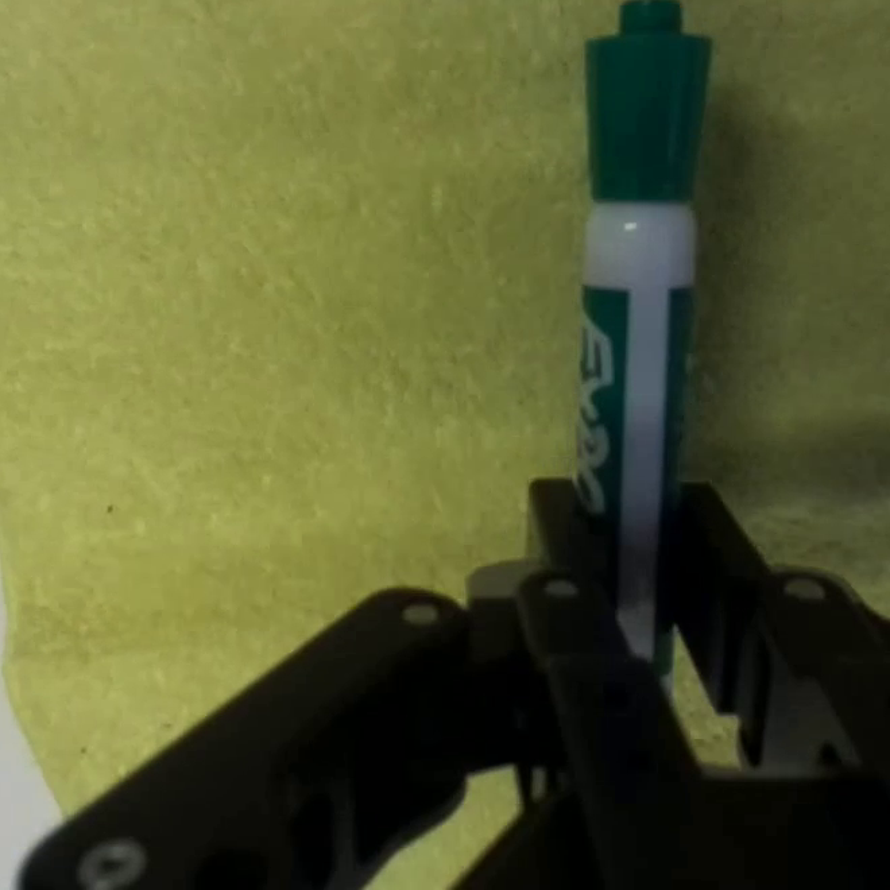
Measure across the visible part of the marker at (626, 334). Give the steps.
Physical size ≈ 1.6 cm
Edge pixels: (582, 332), (689, 339)
Size in pixels = √((689 - 582)² + (339 - 332)²) = 107 px
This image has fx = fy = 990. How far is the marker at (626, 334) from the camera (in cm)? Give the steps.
Depth = focal length × physical size / size in pixels = 990 × 1.6 / 107 = 14.8 cm
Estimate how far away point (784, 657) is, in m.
0.114
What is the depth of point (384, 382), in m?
0.203
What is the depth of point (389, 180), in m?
0.195
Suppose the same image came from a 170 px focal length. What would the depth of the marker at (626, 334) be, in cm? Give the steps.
Depth = focal length × physical size / size in pixels = 170 × 1.6 / 107 = 2.5 cm
